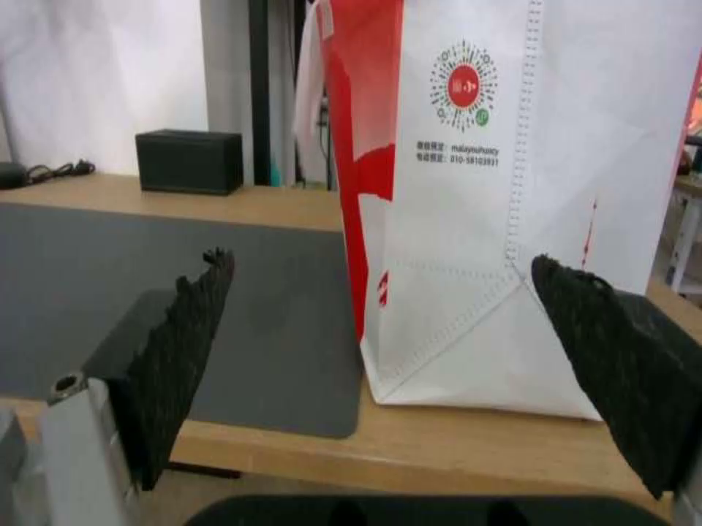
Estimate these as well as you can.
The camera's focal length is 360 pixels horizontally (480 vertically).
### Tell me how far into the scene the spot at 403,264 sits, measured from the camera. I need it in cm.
27.0

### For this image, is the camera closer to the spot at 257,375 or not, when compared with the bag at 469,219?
No.

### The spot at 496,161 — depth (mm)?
248

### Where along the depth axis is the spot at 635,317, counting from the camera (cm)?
8.4

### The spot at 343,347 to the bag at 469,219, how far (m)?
0.174

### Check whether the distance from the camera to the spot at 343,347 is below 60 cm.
Yes.

